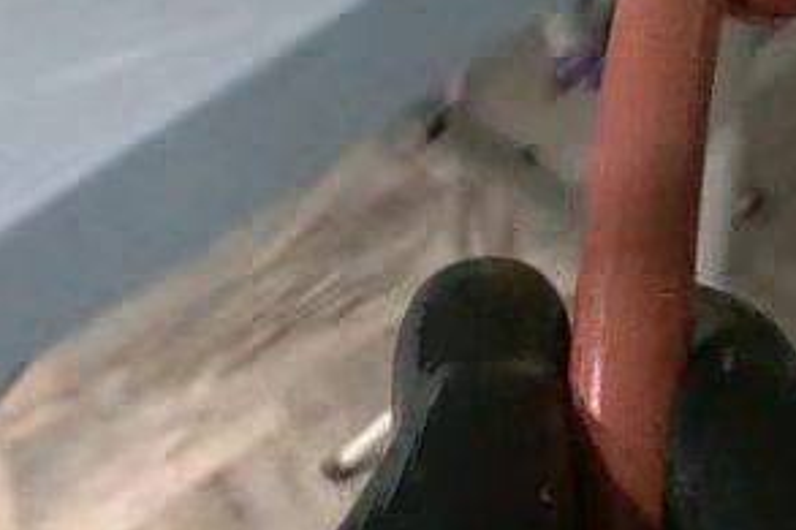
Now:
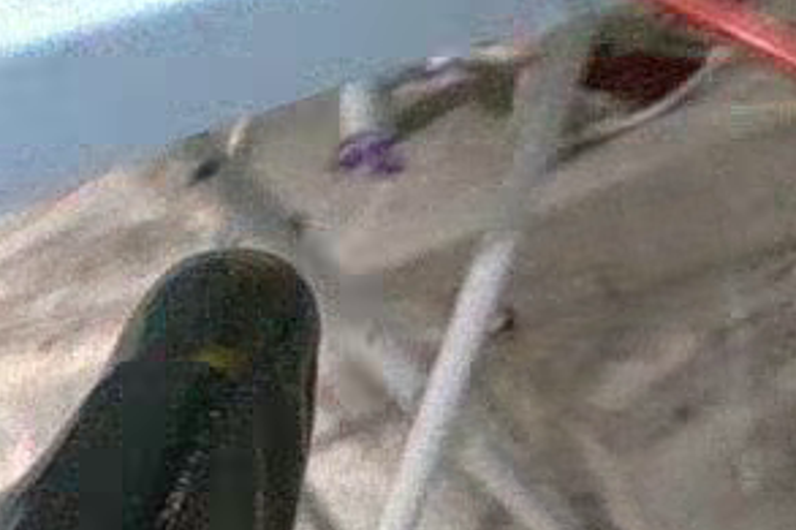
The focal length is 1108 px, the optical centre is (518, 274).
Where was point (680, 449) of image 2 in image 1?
out of view
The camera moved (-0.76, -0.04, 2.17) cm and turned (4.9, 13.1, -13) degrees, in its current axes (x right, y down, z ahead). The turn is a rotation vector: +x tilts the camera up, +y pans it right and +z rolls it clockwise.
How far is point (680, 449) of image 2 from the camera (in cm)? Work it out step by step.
In image 1: out of view, so can't triangulate
Depth by eye ~ 118.1 cm
